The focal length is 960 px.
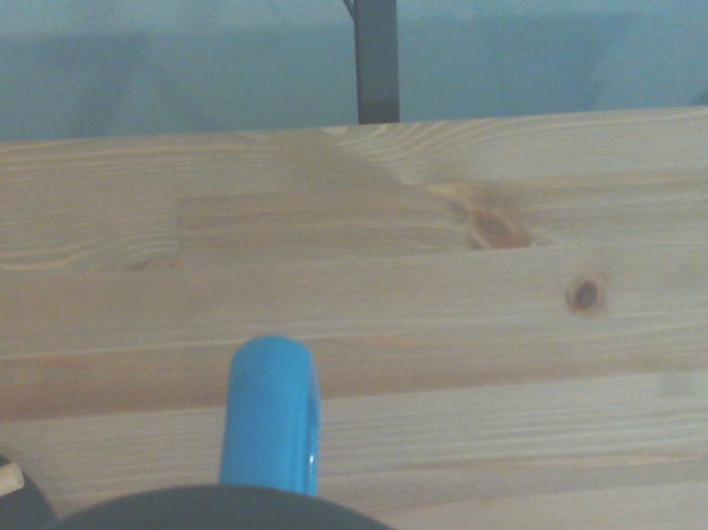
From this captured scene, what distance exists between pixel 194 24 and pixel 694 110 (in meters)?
0.50

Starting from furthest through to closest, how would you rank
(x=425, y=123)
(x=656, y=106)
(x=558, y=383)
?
(x=656, y=106), (x=425, y=123), (x=558, y=383)

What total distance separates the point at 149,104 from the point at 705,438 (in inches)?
27.42

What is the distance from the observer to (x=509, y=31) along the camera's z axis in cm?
98.6

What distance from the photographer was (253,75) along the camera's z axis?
1.00 metres

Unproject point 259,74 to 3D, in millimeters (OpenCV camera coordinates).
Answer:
(-96, -195, 998)

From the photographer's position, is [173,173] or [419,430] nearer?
[419,430]

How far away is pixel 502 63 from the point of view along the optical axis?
1.03 m

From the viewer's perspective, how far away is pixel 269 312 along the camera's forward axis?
52.2 cm

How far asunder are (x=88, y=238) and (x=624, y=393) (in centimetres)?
30.2

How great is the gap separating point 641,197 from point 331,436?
23.2 centimetres

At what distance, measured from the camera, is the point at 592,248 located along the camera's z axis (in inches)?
21.93

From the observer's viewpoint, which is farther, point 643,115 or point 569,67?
point 569,67

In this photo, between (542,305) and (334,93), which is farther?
(334,93)

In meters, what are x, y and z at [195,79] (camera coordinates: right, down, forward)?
(-0.162, -0.190, 0.995)

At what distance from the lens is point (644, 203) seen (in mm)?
573

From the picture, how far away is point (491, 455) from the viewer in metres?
0.50

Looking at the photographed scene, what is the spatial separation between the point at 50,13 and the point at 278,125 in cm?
27.8

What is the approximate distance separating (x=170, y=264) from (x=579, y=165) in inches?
9.64

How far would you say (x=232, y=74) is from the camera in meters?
0.99

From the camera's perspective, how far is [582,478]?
50.0cm

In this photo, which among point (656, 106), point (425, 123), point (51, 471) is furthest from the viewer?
point (656, 106)

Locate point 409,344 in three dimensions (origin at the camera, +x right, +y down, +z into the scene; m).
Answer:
(0.030, 0.043, 0.522)
